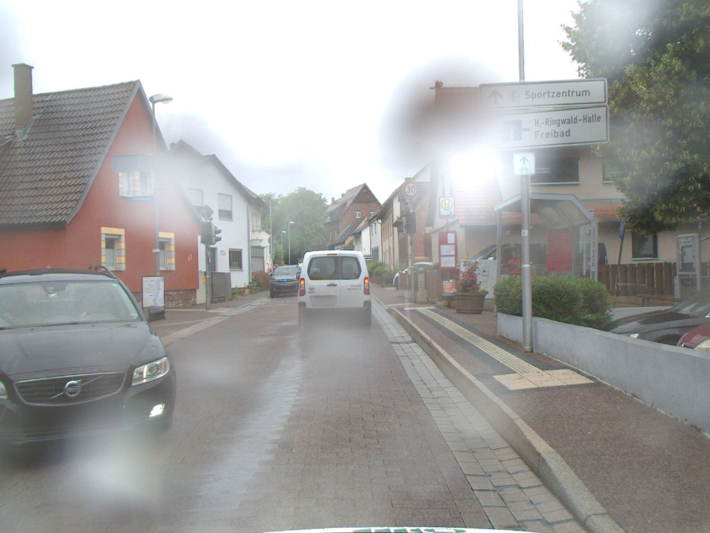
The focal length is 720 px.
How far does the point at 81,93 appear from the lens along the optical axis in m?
27.3

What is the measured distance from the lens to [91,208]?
944 inches

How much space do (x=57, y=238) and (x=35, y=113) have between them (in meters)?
6.65

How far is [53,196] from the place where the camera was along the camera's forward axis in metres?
24.0

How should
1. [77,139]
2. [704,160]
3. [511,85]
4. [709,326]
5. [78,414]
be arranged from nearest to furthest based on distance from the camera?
[78,414] → [709,326] → [511,85] → [704,160] → [77,139]

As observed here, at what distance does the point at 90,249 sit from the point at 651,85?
700 inches

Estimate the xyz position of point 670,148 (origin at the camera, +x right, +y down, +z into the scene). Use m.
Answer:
(5.88, -2.10, 13.19)

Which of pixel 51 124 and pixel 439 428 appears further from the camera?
pixel 51 124

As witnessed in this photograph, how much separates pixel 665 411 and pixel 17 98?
87.8ft

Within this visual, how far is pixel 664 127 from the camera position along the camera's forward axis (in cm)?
1343

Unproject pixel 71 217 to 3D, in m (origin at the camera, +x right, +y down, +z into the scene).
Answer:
(-8.96, -1.48, 22.83)

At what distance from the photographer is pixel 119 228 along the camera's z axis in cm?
2529

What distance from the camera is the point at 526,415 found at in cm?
612

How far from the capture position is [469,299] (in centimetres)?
1783

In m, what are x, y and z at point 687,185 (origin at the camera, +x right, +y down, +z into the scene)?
(6.20, -1.44, 13.21)

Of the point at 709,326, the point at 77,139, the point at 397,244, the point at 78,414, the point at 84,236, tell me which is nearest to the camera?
the point at 78,414

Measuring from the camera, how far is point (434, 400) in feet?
26.2

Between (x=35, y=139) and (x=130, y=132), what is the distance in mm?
3487

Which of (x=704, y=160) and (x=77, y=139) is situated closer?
(x=704, y=160)

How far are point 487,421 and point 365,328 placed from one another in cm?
990

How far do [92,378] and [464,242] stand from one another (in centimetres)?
2099

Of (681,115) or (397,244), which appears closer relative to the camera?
(681,115)

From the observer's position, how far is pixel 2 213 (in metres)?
24.1
